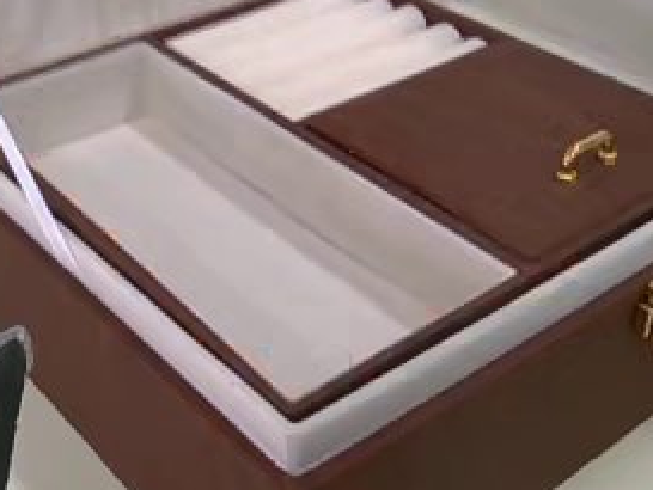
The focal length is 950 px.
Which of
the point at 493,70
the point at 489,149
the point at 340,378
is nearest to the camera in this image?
the point at 340,378

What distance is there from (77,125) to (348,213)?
98 millimetres

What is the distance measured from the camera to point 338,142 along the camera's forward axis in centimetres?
24.3

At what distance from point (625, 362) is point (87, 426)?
0.13 metres

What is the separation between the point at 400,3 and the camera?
0.33m

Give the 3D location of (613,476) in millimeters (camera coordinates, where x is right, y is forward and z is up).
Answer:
(67, 225, -54)

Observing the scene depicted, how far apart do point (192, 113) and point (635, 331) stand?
0.460 feet

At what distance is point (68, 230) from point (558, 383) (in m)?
0.11

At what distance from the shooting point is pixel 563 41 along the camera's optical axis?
349 mm

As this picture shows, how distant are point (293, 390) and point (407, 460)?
0.087 ft

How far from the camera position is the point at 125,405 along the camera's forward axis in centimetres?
19.9

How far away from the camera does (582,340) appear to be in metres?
0.20

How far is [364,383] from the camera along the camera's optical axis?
16.4 cm

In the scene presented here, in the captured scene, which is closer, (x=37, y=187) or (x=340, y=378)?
(x=340, y=378)

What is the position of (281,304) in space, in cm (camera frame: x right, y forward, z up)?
(-1.2, 24.4, -1.5)

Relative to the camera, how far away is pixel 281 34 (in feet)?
1.02

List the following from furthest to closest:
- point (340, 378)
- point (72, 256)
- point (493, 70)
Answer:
point (493, 70) → point (72, 256) → point (340, 378)

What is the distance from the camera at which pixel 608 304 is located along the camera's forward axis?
198mm

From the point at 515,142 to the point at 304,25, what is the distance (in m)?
0.11

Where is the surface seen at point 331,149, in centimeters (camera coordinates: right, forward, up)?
(0.1, 23.9, 2.4)

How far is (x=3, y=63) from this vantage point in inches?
11.20

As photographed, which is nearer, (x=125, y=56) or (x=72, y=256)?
(x=72, y=256)

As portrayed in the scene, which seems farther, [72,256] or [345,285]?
[345,285]
